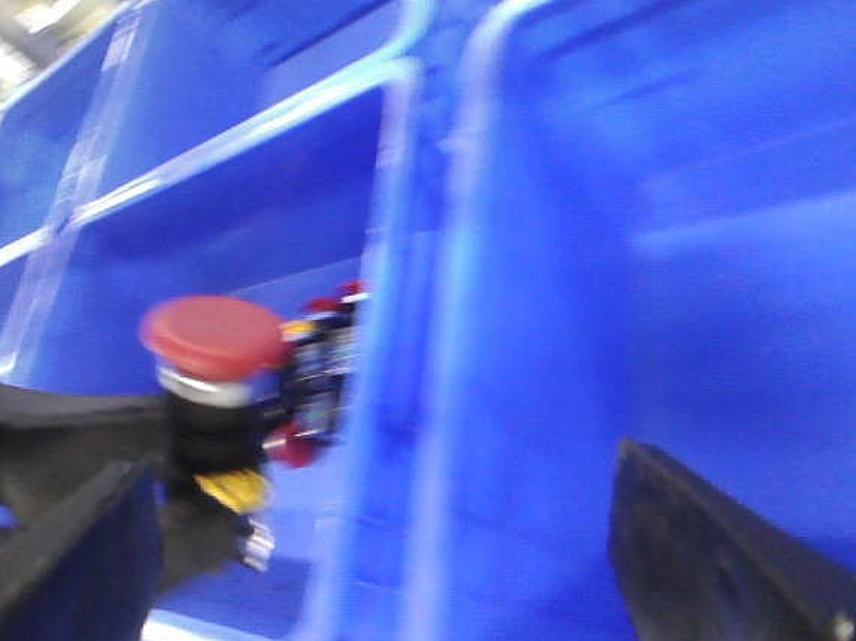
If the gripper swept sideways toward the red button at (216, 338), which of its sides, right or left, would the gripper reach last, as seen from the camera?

left

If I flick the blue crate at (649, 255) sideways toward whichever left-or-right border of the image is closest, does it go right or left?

right

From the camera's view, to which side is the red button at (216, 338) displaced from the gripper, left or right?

left

